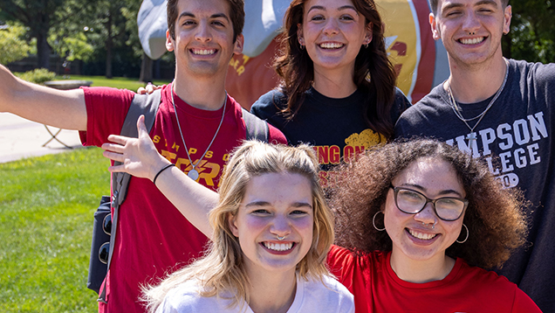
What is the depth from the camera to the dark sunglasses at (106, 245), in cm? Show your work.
Edge pixels: (108, 213), (102, 263)
Physical size parallel to the image plane ≈ 17.9 cm
Size in the image = sqrt((108 - 102)^2 + (263 - 213)^2) = 50 px
Focal length ≈ 580 px
Distance from the camera = focal length * physical size / size in the image = 580 * 17.9 / 50 = 207.6 cm
